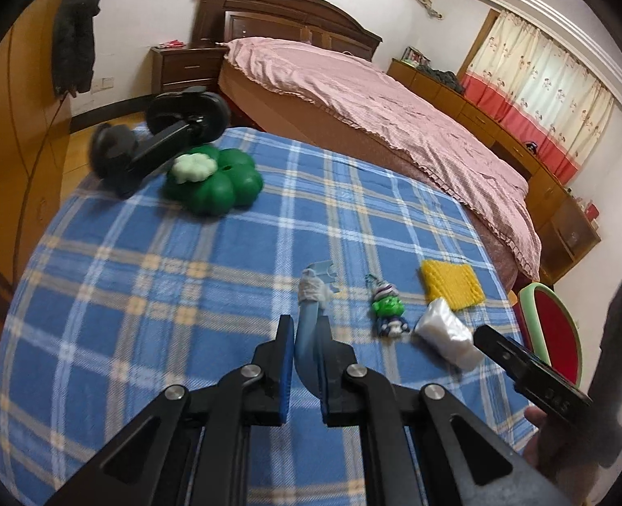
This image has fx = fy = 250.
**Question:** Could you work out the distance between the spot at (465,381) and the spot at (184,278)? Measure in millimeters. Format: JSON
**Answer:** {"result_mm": 255}

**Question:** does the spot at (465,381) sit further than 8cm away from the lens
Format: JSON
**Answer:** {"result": true}

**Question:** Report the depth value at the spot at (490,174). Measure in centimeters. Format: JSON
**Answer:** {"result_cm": 90.7}

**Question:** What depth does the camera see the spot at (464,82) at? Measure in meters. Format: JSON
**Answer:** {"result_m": 2.177}

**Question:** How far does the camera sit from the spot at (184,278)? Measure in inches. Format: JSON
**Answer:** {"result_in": 6.5}

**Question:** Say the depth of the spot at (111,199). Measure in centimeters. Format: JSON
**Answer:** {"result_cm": 18.3}

